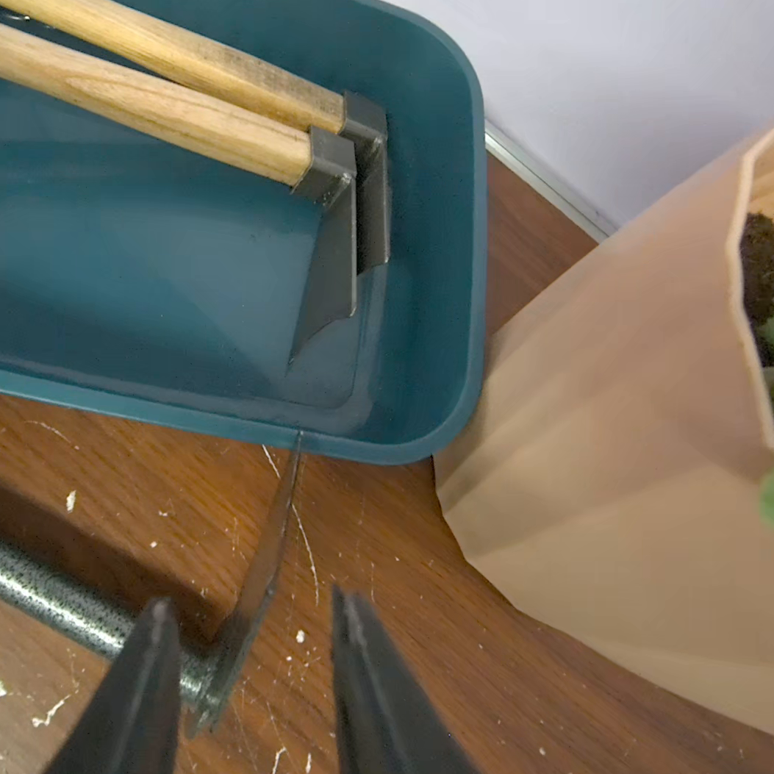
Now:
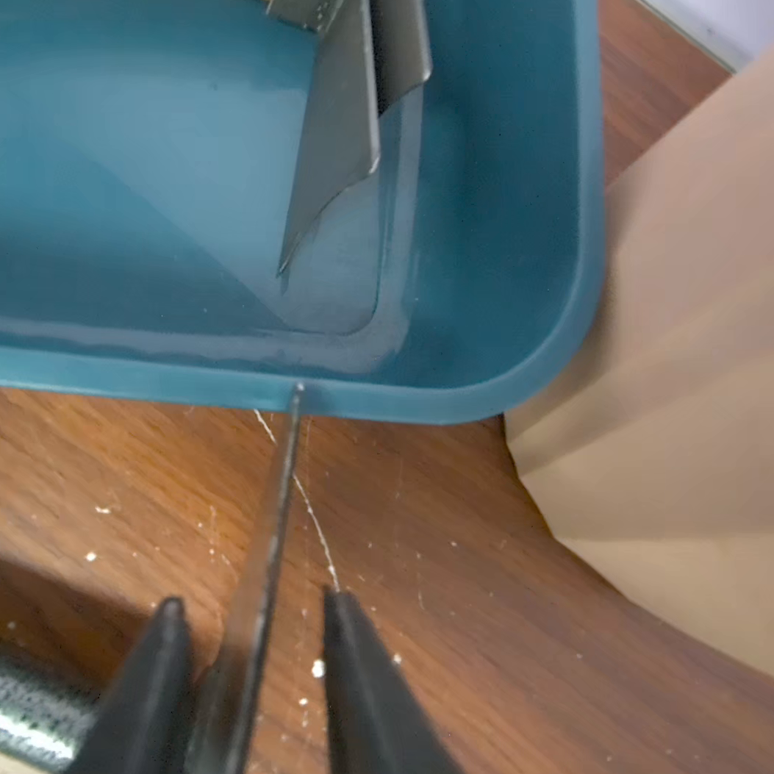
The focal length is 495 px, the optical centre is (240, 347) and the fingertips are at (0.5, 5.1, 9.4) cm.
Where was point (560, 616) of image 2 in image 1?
[468, 616]
